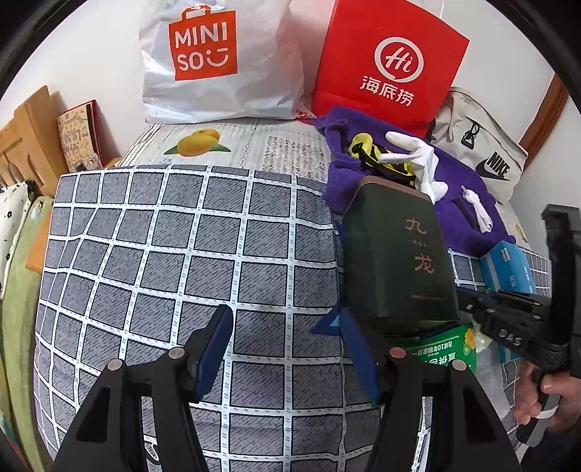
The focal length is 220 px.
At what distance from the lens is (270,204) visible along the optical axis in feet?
0.664

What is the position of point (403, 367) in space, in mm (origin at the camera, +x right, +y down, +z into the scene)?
(42, 41, 64)

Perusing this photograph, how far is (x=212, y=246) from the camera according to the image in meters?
0.180

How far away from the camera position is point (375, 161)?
24.2 centimetres

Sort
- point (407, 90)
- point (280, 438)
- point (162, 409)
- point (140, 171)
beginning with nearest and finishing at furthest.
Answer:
point (162, 409)
point (280, 438)
point (140, 171)
point (407, 90)

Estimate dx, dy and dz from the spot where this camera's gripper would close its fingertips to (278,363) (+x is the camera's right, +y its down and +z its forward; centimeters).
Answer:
(-0.6, 4.5, 1.6)

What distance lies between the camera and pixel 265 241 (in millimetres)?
189

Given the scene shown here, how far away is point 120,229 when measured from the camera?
172 millimetres

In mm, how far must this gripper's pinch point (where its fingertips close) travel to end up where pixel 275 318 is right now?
37

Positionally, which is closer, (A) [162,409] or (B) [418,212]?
(A) [162,409]

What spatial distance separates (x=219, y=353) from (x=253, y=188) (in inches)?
6.16

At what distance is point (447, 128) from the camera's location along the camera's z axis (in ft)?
1.034

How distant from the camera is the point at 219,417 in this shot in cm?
11.7

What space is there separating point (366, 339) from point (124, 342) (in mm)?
168

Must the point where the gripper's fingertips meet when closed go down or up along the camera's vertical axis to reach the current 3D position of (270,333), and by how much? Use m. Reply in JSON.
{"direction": "down", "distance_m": 0.025}

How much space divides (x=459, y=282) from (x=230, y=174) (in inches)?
11.23

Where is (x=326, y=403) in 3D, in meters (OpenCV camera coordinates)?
(0.029, 0.108, 0.131)

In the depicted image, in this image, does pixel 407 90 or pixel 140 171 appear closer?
pixel 140 171

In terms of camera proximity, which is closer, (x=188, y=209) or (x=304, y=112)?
(x=188, y=209)

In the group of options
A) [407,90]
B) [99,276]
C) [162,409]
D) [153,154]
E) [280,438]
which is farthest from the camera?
[407,90]

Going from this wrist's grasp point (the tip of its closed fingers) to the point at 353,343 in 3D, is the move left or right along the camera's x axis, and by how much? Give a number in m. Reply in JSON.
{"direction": "right", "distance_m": 0.031}

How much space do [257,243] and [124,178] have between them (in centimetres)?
16.3

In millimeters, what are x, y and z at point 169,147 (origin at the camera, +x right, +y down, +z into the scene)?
(-156, -139, 243)

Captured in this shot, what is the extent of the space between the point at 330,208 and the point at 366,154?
3.88 inches

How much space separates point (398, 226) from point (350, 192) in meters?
0.054

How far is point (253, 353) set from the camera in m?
0.148

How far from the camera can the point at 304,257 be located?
0.619ft
